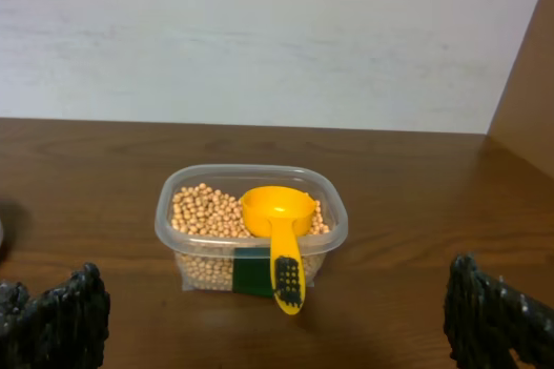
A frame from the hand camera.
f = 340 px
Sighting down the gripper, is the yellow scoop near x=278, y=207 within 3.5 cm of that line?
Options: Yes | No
No
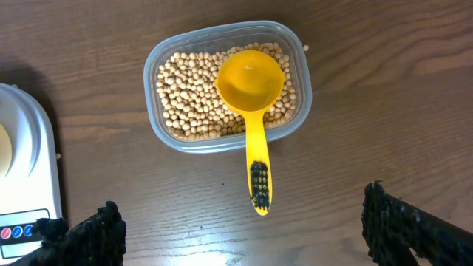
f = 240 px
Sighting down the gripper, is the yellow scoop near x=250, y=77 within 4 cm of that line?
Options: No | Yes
Yes
